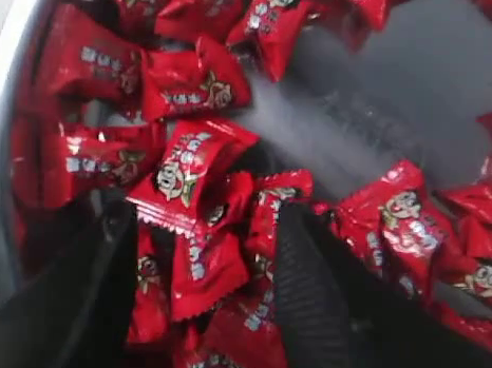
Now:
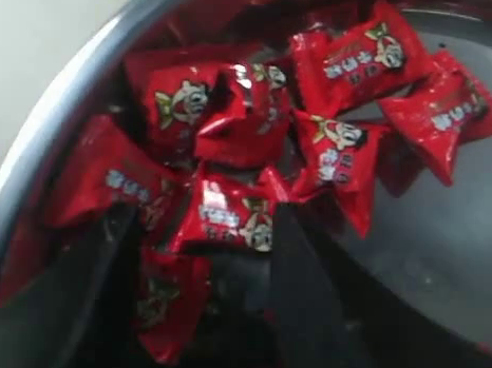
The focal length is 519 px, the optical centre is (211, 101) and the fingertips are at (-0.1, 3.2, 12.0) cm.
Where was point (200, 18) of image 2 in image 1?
out of view
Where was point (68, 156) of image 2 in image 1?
[46, 39]
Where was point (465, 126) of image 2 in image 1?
out of view
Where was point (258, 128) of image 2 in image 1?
[207, 11]
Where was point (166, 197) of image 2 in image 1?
[137, 65]
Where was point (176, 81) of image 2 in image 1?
out of view
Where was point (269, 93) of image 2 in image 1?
out of view
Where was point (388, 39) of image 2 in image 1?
out of view
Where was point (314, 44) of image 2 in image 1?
out of view
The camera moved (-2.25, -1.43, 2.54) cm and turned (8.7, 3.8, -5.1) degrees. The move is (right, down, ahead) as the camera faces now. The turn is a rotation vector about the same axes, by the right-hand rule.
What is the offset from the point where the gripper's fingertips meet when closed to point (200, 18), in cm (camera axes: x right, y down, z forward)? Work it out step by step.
In image 1: out of view, so can't triangulate
Estimated depth: about 14.5 cm
Right of the camera = (x - centre x) * depth / focal length = (200 - 211) * 14.5 / 519 = -0.3 cm
Down from the camera = (y - centre y) * depth / focal length = (18 - 101) * 14.5 / 519 = -2.3 cm
From the fingertips = (right, down, depth) - fingertips = (-0.3, -2.3, 14.5) - (-0.1, 3.2, 12.0) = (-0.2, -5.5, 2.5) cm
Between the fingers? no
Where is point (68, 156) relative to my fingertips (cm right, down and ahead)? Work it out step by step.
In image 1: (46, 39)
Lens distortion: small
Corrected for the turn = (46, 39) rotated by (-8.7, -3.8, 5.1) degrees = (12, 101)
Disparity in x = 12 - 68 = -56 px
Pixels from centre = 12 - 211 = -199 px
Depth = (focal length * move right - pixels from centre * move ahead) / disparity = (519 * (-2.25) - (-199) * 2.54) / (-56) = (-1167.75 - (-505.46)) / (-56) = -662.29 / (-56) = 11.8 cm
Right of the camera = (x - centre x) * depth / focal length = (68 - 211) * 11.8 / 519 = -3.3 cm
Down from the camera = (y - centre y) * depth / focal length = (156 - 101) * 11.8 / 519 = 1.3 cm
From the fingertips = (right, down, depth) - fingertips = (-3.3, 1.3, 11.8) - (-0.1, 3.2, 12.0) = (-3.2, -1.9, -0.2) cm
Between the fingers? maybe
